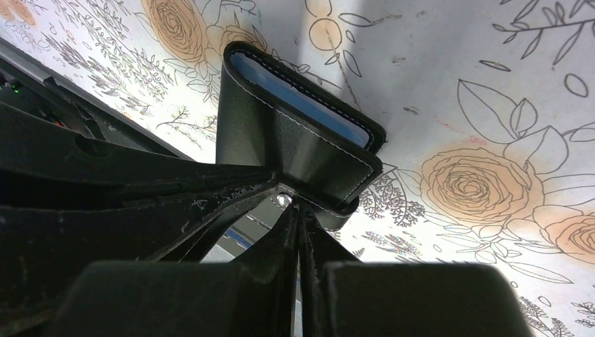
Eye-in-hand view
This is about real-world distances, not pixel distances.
The point at x=217, y=65 lies at a distance from the point at x=497, y=293 of about 14 centimetres.
The point at x=433, y=124 lies at a distance from the point at x=311, y=144 of about 4 centimetres.
The point at x=350, y=157 lies at a distance from the point at x=285, y=114 of about 3 centimetres.
The distance between the camera and the point at x=350, y=157 comes out to 11 centimetres.
Between the point at x=497, y=293 and the point at x=311, y=144, the lens is nearest to the point at x=497, y=293.
The distance between the camera and the point at x=285, y=114 comes out to 11 centimetres.
The point at x=433, y=124 sits 10 centimetres from the camera.
From where the picture was taken, the point at x=217, y=65 is about 14 centimetres away.
